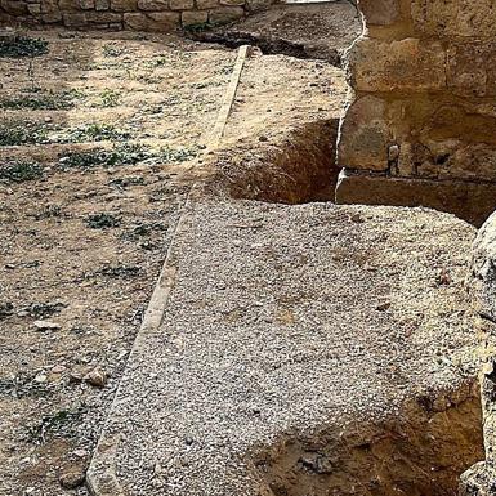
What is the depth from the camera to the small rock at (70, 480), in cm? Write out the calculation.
Edges: (59, 480), (84, 480)
Physical size across the view ≈ 8.4 cm
Size in pixels = 84 - 59 = 25 px
Focal length ≈ 1090 px
Distance = focal length * physical size / size in pixels = 1090 * 8.4 / 25 = 366.2 cm
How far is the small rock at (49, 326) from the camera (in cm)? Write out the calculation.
Edges: (34, 325), (60, 325)
Physical size across the view ≈ 11.7 cm
Size in pixels = 60 - 34 = 26 px
Distance = focal length * physical size / size in pixels = 1090 * 11.7 / 26 = 490.5 cm
